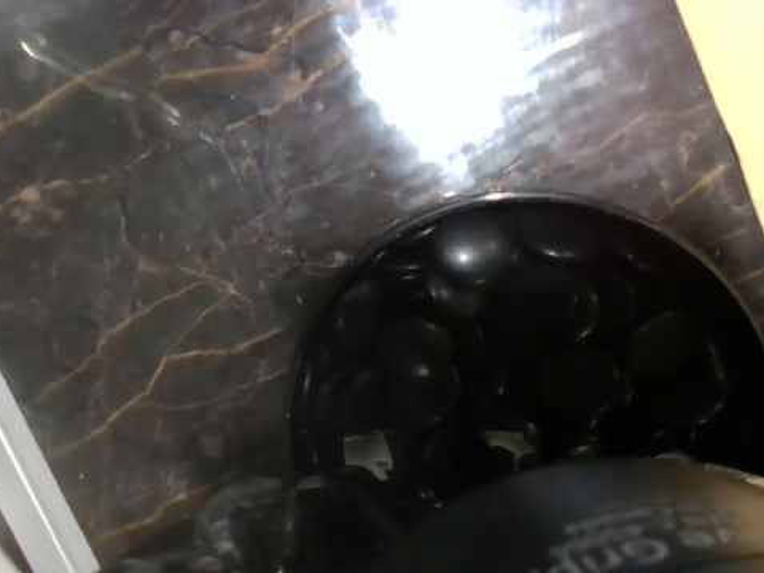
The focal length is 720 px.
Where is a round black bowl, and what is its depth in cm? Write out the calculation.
Location: (534, 336)
Edge pixels: (297, 364), (752, 322)
Apparent span = sqrt((752 - 297)^2 + (364 - 322)^2) = 457 px
True span ≈ 11.5 cm
Depth = focal length * true span / apparent span = 720 * 11.5 / 457 = 18.1 cm
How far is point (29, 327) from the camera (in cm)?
26.4
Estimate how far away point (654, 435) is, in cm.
19.8
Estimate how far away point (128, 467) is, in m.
0.268
